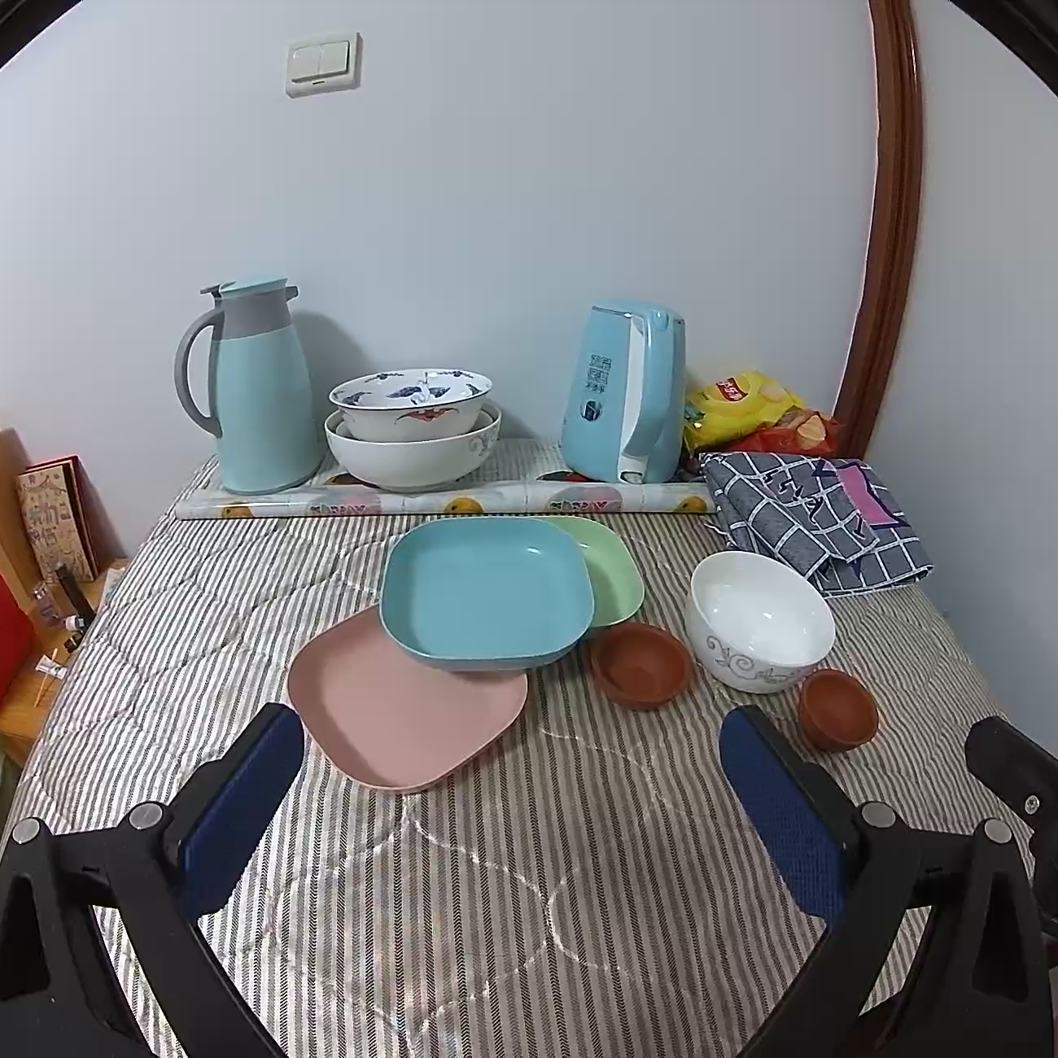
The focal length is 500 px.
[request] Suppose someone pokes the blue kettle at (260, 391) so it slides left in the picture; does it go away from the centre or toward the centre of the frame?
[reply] Away from the centre
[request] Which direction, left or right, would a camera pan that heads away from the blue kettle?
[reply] Right
